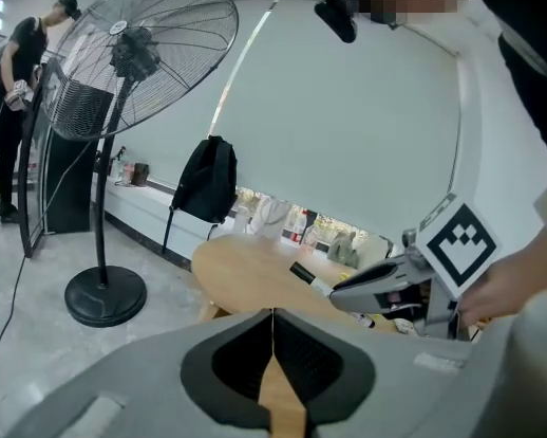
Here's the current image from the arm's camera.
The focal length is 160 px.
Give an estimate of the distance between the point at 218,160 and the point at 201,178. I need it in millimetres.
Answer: 178 millimeters
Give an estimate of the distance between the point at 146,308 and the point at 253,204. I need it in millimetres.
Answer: 842 millimeters
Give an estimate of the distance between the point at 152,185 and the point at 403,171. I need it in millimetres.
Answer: 1998 millimeters
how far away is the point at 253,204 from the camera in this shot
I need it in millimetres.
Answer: 1041 millimeters
